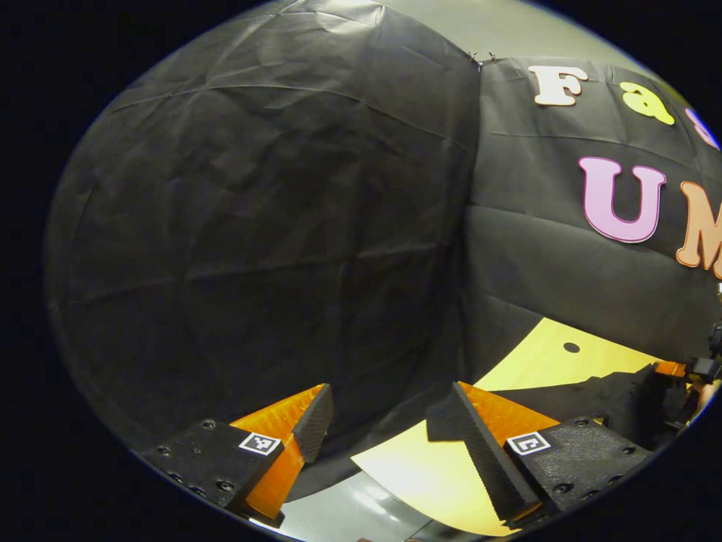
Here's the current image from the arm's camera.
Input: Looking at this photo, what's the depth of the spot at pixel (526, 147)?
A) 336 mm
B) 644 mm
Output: B)
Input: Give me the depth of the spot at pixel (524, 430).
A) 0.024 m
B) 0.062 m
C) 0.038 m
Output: B)
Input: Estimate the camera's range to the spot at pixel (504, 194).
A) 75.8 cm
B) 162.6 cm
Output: A)
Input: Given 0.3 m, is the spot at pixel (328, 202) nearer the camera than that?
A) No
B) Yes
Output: A)
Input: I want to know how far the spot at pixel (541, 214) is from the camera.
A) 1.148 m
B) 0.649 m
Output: B)
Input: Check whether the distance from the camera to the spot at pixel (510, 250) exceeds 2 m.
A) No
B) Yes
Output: A)
